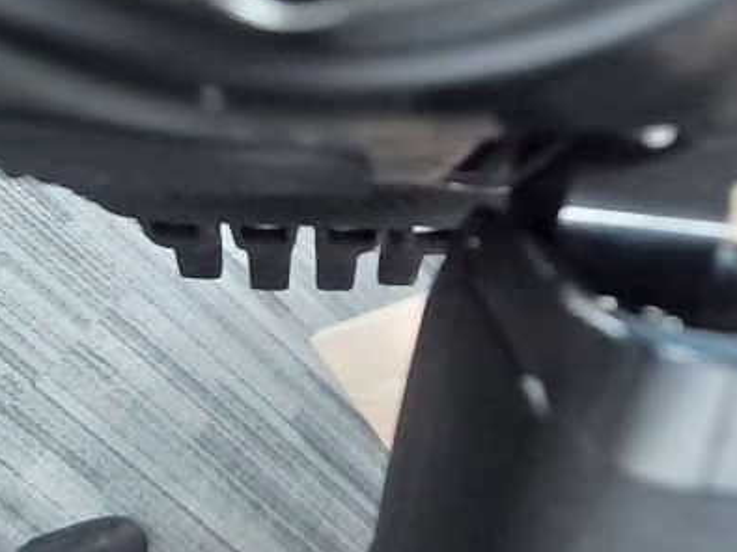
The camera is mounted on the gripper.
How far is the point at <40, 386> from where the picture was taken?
Roughly 477 mm from the viewpoint.
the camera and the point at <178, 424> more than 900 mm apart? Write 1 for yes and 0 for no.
0
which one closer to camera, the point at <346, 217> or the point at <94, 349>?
That would be the point at <346, 217>.
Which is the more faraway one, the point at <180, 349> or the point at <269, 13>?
The farther one is the point at <180, 349>.
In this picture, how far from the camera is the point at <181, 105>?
Roughly 50 mm from the viewpoint.
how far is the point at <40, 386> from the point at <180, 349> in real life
Estimated: 132 mm.
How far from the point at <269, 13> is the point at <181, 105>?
Around 11 mm.
